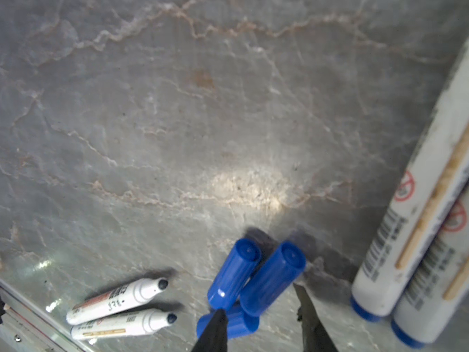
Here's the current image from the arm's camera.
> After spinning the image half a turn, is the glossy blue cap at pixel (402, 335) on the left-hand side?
yes
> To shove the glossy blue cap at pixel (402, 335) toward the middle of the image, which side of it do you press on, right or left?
right
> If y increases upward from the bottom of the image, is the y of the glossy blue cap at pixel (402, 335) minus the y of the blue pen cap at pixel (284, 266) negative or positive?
negative
